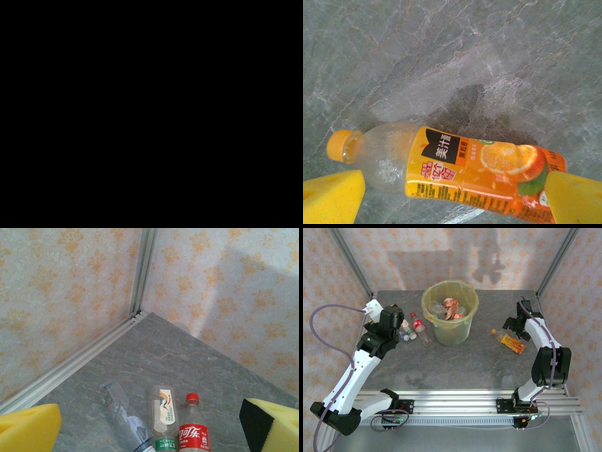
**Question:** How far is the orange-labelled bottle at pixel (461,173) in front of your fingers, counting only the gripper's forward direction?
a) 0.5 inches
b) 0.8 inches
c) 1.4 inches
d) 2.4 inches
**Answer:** c

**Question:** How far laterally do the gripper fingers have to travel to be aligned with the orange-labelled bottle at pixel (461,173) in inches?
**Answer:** right 0.2 inches

